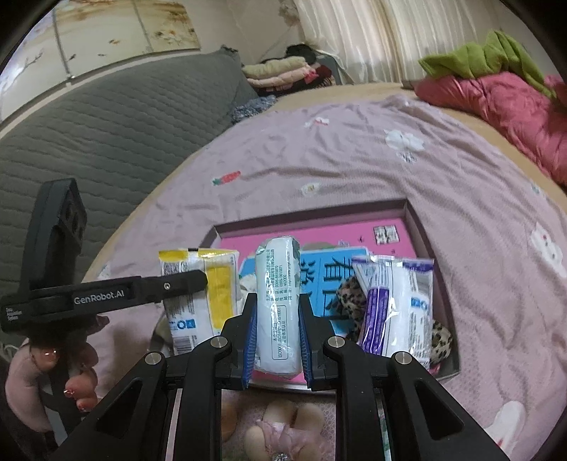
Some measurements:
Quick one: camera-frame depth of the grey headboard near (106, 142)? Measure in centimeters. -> Roughly 50.9 cm.
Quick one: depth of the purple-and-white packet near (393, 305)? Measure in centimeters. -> Roughly 13.1 cm.
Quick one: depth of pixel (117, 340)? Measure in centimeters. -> Roughly 24.3 cm.
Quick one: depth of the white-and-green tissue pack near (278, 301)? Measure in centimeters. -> Roughly 10.7 cm.
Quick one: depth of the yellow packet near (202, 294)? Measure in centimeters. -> Roughly 18.0 cm.
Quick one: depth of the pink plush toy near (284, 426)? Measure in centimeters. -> Roughly 12.4 cm.
